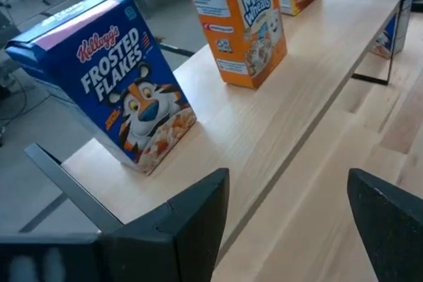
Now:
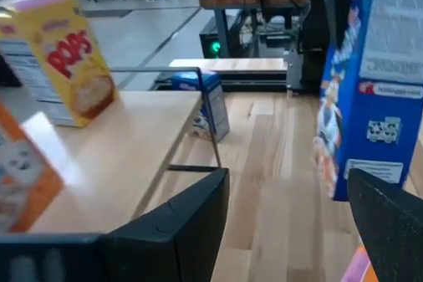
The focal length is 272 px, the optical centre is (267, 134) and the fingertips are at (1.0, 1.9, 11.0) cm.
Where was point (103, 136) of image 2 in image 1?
[304, 29]
